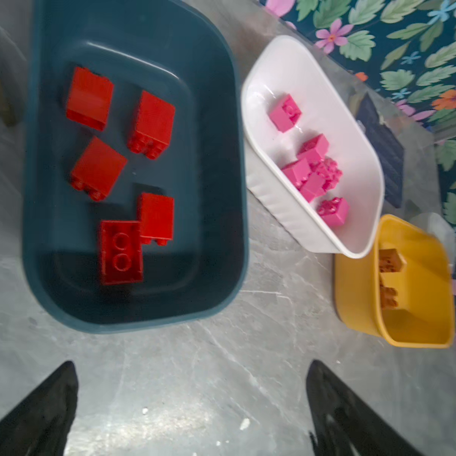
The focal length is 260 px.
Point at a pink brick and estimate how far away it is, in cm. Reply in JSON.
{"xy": [284, 114], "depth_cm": 33.3}
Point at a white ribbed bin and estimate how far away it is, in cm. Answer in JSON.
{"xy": [286, 70], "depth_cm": 32.6}
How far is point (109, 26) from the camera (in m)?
0.235
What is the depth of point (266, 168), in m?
0.256
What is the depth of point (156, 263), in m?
0.240
